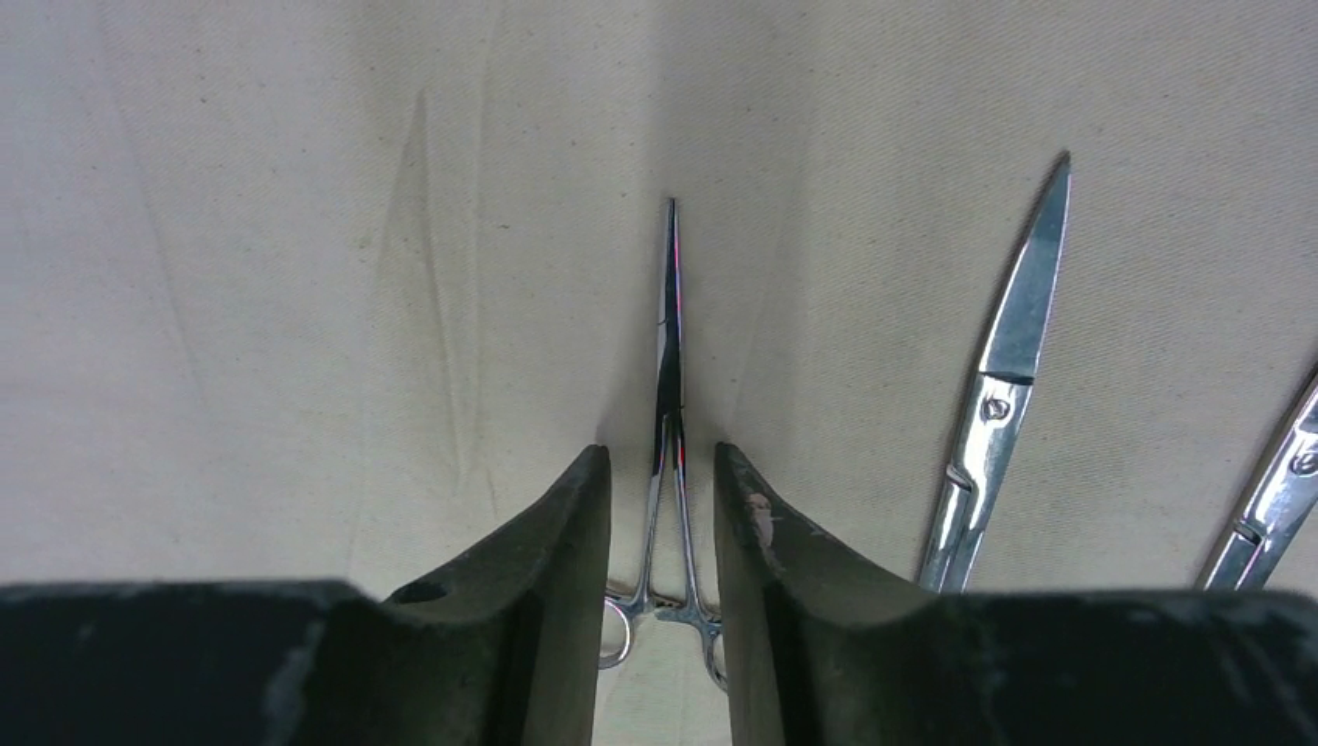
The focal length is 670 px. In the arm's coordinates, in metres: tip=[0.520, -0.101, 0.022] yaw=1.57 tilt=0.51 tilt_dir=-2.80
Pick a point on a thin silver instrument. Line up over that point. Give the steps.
Thin silver instrument: at (1278, 501)
Spot straight below the gripper: (661, 456)
Offset right in the picture ≈ 0.123 m
Offset up in the picture ≈ 0.001 m
Picture right, in the arm's axes = (cos(yaw), sin(yaw)) = (cos(1.57), sin(1.57)) = (0.001, 1.000)
Picture up, in the arm's axes = (-sin(yaw), cos(yaw)) = (-1.000, 0.001)
Move = offset right × picture right + offset up × picture up = 0.123 × (0.001, 1.000) + 0.001 × (-1.000, 0.001) = (-0.001, 0.123) m
Goal = tip + move = (0.520, -0.101) + (-0.001, 0.123) = (0.519, 0.022) m
Distance to move = √((-0.001)² + 0.123²) = 0.123 m
Lined up before moving (within 0.02 m)? 0.123 ≥ 0.02, so no
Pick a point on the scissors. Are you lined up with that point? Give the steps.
Scissors: at (1014, 341)
Spot straight below the gripper: (661, 456)
Offset right in the picture ≈ 0.068 m
Offset up in the picture ≈ 0.032 m
Picture right, in the arm's axes = (cos(yaw), sin(yaw)) = (cos(1.57), sin(1.57)) = (0.001, 1.000)
Picture up, in the arm's axes = (-sin(yaw), cos(yaw)) = (-1.000, 0.001)
Move = offset right × picture right + offset up × picture up = 0.068 × (0.001, 1.000) + 0.032 × (-1.000, 0.001) = (-0.032, 0.068) m
Goal = tip + move = (0.520, -0.101) + (-0.032, 0.068) = (0.488, -0.033) m
Distance to move = √((-0.032)² + 0.068²) = 0.075 m
Lined up (within 0.02 m)? 0.075 ≥ 0.02, so no
